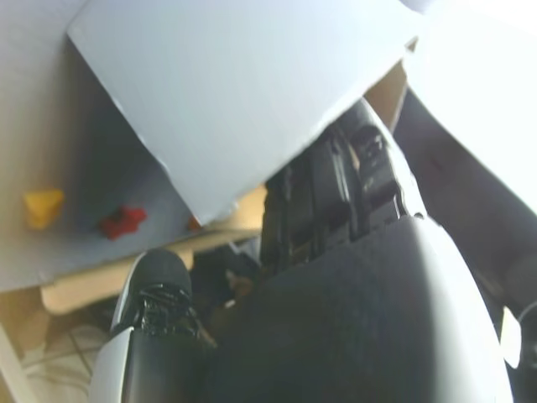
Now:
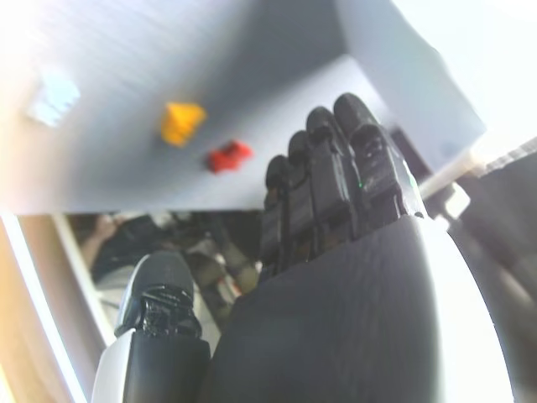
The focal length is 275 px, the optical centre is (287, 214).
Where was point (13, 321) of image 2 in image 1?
out of view
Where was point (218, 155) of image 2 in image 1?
[108, 223]
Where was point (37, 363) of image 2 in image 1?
out of view
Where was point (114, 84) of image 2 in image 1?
out of view
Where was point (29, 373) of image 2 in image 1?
out of view
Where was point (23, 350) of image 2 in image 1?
out of view
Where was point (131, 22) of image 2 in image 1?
out of view
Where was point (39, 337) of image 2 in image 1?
out of view
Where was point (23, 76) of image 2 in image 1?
out of view
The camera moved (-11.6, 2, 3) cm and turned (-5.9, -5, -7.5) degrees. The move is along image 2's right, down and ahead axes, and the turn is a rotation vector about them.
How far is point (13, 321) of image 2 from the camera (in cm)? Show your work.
In image 1: out of view, so can't triangulate
Estimated depth: about 39.0 cm
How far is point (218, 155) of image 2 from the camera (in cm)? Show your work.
In image 1: (108, 223)
Lens distortion: small
With the camera's turn undone = (108, 223) rotated by (5.9, 5, 7.5) degrees = (142, 174)
Parallax in x = 142 - 218 = -76 px
Pixels from centre = 142 - 287 = -145 px
Depth = (focal length * move right - pixels from centre * move ahead) / parallax = (275 * (-11.6) - (-145) * 3) / (-76) = (-3190 - (-435)) / (-76) = -2755 / (-76) = 36.2 cm
